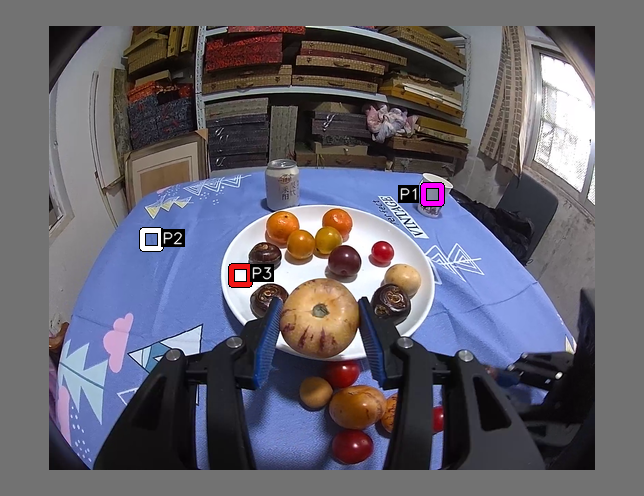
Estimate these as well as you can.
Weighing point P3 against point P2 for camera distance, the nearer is point P3.
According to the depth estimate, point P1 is 15.4 inches from the camera.
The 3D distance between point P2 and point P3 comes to 9.5 inches.
